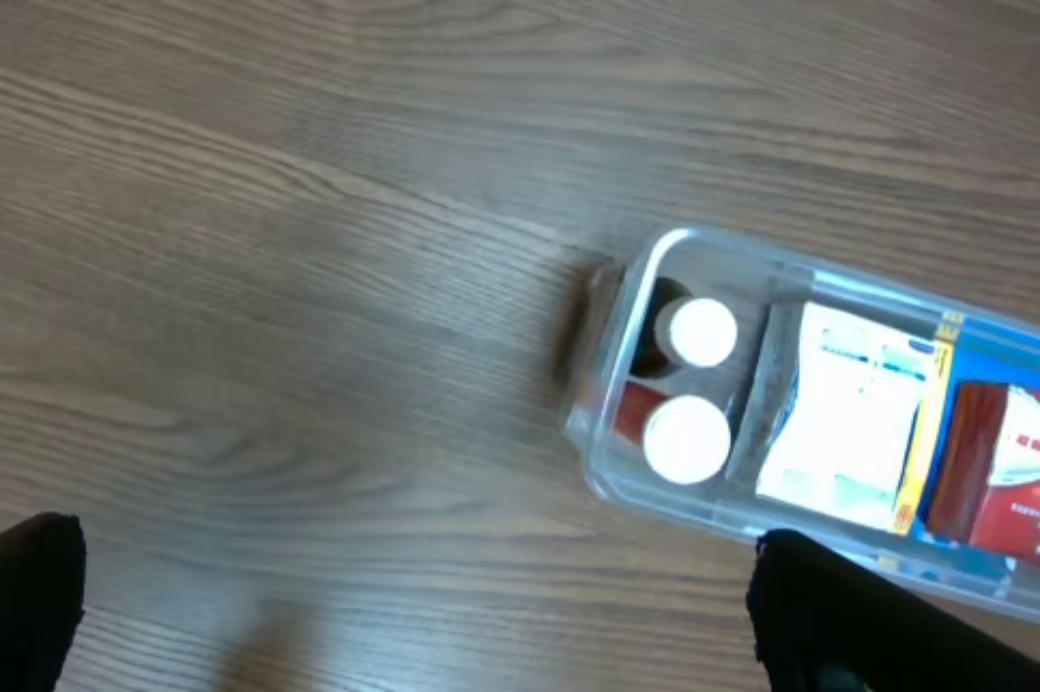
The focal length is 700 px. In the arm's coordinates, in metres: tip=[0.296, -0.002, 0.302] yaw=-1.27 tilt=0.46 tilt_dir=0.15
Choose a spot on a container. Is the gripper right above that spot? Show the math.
Container: at (729, 269)
Spot straight below the gripper: (374, 362)
Error right in the image ≈ 0.213 m
Error up in the image ≈ 0.058 m
Image right, in the arm's axes = (cos(yaw), sin(yaw)) = (cos(-1.27), sin(-1.27)) = (0.296, -0.955)
Image up, in the arm's axes = (-sin(yaw), cos(yaw)) = (0.955, 0.296)
Move = error right × image right + error up × image up = 0.213 × (0.296, -0.955) + 0.058 × (0.955, 0.296) = (0.118, -0.186) m
Target = tip + move = (0.296, -0.002) + (0.118, -0.186) = (0.414, -0.188) m
Distance to move = √(0.118² + (-0.186)²) = 0.220 m
Lined up (within 0.02 m)? 0.220 ≥ 0.02, so no
